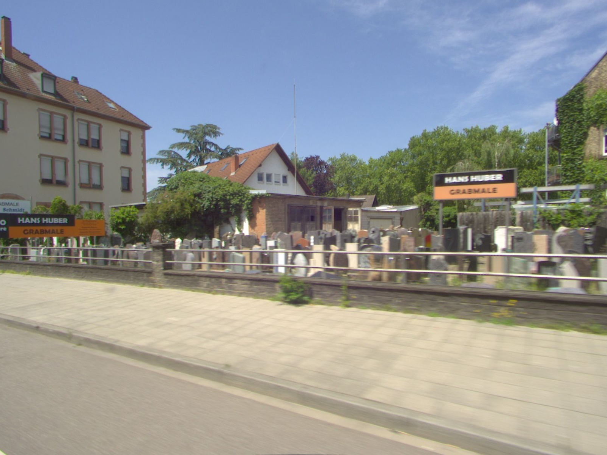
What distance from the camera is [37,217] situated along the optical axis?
16.2 m

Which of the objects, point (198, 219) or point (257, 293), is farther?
point (198, 219)

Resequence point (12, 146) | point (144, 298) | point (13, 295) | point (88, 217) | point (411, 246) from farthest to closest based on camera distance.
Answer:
point (12, 146) > point (88, 217) > point (411, 246) > point (13, 295) > point (144, 298)

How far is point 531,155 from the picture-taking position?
75.6 meters

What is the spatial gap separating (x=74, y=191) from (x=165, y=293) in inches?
1081

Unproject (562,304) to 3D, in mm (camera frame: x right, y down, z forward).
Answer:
(3366, 968, 4884)

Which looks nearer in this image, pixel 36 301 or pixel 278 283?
pixel 278 283

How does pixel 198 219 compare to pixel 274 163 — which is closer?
pixel 198 219

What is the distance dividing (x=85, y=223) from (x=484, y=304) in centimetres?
1831

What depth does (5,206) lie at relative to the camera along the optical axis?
17.5 m

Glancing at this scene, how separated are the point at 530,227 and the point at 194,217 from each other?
1780 centimetres

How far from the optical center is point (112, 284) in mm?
9714

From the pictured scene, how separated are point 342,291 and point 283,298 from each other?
125cm

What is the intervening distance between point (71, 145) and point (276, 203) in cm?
1948

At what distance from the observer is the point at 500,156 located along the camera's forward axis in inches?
1571

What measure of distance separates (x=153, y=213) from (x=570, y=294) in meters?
21.1

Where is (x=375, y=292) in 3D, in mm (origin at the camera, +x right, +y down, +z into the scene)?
(1192, 1035, 6204)

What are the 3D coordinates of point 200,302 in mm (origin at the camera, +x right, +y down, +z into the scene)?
(-2019, 1412, 7259)

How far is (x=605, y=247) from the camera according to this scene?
860 cm

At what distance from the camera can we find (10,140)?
2641 centimetres

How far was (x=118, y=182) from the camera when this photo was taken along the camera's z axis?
33.9 meters

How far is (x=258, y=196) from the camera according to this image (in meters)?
22.1

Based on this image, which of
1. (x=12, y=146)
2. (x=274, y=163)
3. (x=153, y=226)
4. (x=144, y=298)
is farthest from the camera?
(x=274, y=163)
